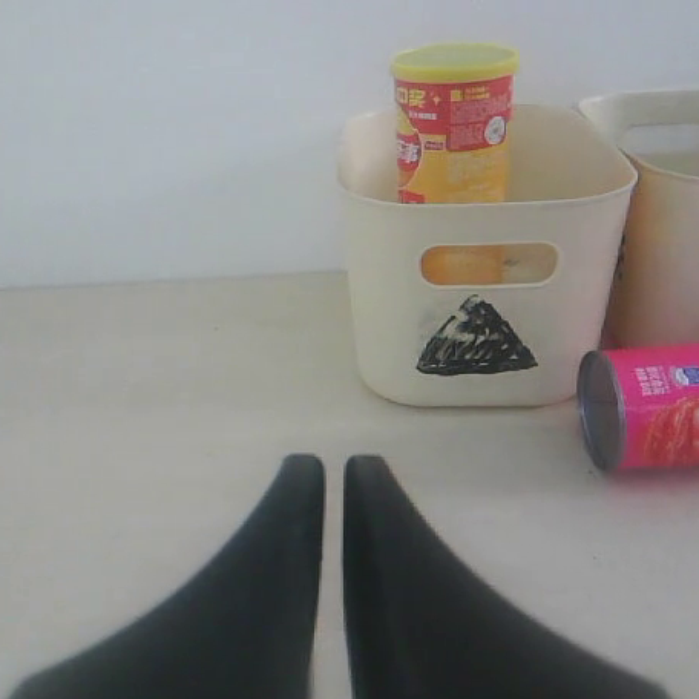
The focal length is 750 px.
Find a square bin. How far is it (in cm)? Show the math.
Location: (451, 333)
Edge pixels: (347, 255), (616, 255)
Apparent size = 616 - 347 = 269 px
Real size ~ 15.9 cm
Distance = focal length * real size / apparent size = 750 * 15.9 / 269 = 44.3 cm
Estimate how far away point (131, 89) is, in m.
0.608
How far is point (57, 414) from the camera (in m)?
0.506
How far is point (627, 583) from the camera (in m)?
0.359
